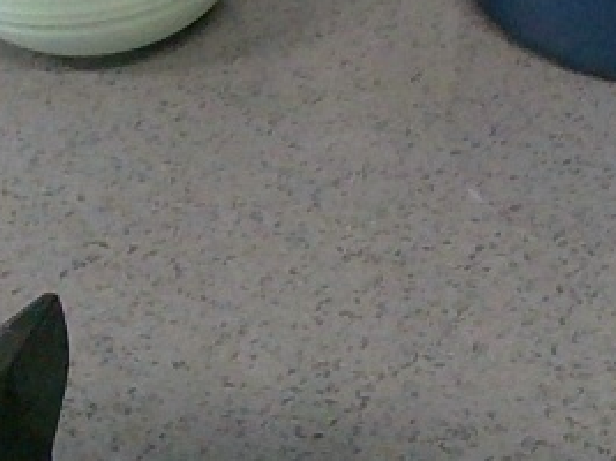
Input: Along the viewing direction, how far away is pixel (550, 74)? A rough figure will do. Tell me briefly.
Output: Roughly 333 millimetres from the viewpoint.
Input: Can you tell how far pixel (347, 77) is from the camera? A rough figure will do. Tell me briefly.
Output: Pixel (347, 77) sits about 339 millimetres away.
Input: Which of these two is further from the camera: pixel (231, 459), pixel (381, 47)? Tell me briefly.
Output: I'd go with pixel (381, 47).
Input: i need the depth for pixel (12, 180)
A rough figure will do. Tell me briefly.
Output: The camera is 312 millimetres from pixel (12, 180).
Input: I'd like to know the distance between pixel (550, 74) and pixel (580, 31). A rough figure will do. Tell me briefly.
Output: approx 22 millimetres
